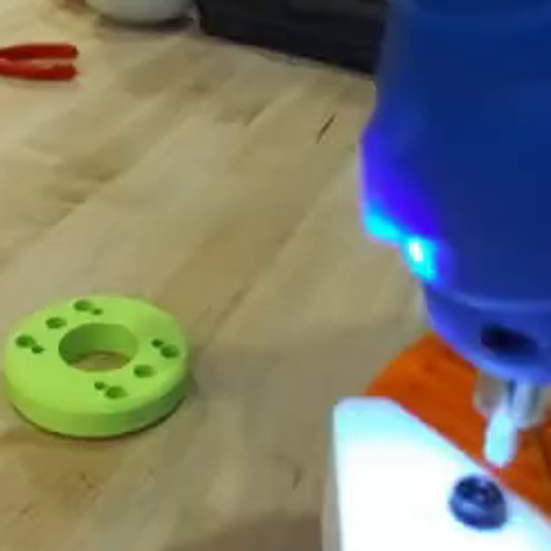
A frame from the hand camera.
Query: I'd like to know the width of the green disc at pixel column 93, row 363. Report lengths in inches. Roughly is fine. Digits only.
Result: 3
